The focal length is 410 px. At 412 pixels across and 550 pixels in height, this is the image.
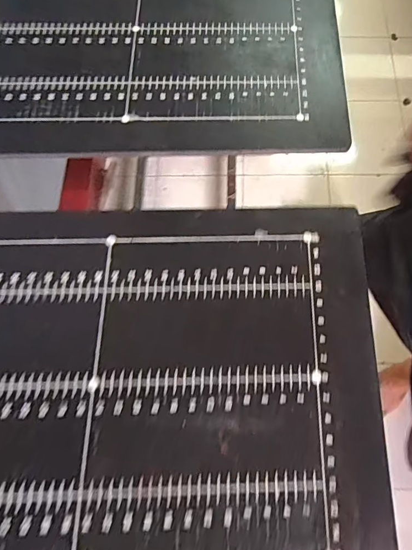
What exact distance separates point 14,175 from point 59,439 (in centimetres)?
32.3

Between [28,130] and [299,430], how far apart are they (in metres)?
0.516

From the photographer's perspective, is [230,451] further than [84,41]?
No

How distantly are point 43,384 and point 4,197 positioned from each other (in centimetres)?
23.8

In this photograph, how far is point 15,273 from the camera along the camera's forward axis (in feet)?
1.826

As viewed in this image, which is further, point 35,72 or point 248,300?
point 35,72

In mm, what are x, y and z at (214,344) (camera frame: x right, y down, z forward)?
(15, 69, 520)

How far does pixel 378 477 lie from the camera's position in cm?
49.0

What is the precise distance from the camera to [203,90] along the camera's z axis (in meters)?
0.557

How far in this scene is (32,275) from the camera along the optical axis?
554 mm

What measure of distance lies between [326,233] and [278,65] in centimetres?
26.6

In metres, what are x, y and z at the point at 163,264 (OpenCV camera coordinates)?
(-0.049, -0.023, 0.538)

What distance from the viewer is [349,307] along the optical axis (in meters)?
0.502

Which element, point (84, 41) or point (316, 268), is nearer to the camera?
point (316, 268)

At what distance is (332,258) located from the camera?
0.512 meters

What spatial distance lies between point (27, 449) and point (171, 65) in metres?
0.502

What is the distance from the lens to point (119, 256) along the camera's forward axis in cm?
54.5

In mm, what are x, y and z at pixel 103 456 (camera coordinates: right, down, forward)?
(-99, 172, 521)

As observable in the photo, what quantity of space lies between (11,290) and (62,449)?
0.604 ft

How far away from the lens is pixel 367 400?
1.625ft

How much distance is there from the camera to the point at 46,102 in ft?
1.907
